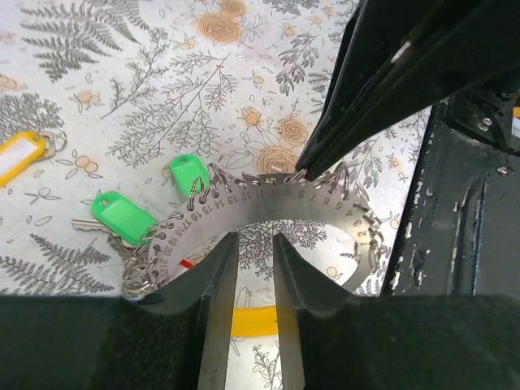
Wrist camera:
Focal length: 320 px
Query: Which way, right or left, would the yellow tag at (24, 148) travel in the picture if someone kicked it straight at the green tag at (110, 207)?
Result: Right
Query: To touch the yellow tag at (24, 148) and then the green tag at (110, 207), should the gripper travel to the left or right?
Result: Right
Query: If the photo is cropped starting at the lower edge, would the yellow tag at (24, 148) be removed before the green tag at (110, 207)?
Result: No
